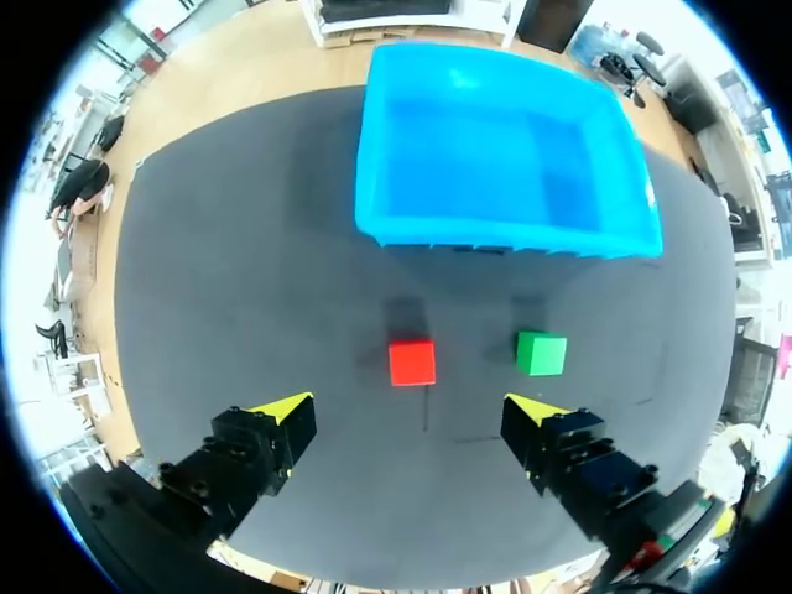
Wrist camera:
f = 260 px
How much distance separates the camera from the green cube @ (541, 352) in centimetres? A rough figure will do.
17 cm

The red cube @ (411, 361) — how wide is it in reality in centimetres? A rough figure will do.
3 cm

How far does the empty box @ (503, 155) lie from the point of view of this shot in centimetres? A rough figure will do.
19 cm

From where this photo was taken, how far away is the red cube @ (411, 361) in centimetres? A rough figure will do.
17 cm

